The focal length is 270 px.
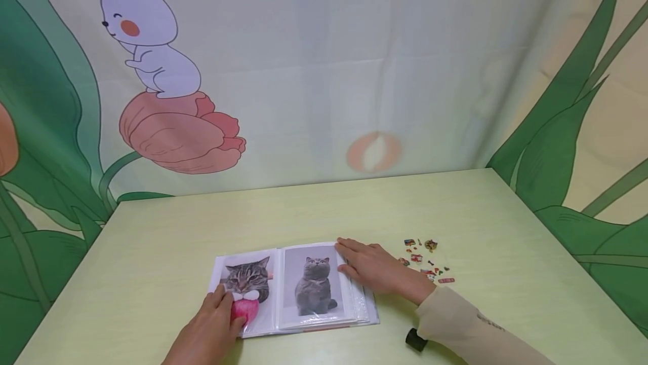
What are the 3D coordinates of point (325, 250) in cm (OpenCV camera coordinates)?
(-1.0, 15.5, 54.4)

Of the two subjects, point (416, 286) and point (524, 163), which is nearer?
point (416, 286)

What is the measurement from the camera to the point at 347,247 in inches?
20.70

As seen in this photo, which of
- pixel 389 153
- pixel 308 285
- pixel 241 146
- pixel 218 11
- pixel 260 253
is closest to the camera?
pixel 218 11

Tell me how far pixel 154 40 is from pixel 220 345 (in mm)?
514

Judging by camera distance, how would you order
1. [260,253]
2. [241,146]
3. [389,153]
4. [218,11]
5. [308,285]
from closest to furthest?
[218,11] < [308,285] < [260,253] < [241,146] < [389,153]

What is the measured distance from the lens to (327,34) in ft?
1.537

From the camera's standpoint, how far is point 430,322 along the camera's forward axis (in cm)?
38.6

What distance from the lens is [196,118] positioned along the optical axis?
538mm

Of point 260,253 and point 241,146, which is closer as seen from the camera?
point 260,253

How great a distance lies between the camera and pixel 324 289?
482mm

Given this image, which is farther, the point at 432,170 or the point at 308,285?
the point at 432,170

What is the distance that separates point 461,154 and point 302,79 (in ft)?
1.540

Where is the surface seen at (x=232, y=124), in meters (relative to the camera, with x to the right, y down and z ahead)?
(-0.203, -0.131, 0.560)

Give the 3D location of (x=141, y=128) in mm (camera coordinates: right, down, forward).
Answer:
(-378, -116, 539)

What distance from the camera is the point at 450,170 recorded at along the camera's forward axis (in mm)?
747

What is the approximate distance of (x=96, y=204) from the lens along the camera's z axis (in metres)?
0.636

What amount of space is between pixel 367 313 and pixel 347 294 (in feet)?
0.149

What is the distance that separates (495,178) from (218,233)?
732 mm

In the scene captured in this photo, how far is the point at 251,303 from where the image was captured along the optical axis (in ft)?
1.568

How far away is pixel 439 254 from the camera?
56.1 centimetres

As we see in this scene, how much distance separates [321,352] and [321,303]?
0.250ft

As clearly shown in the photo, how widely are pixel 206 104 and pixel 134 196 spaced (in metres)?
0.377
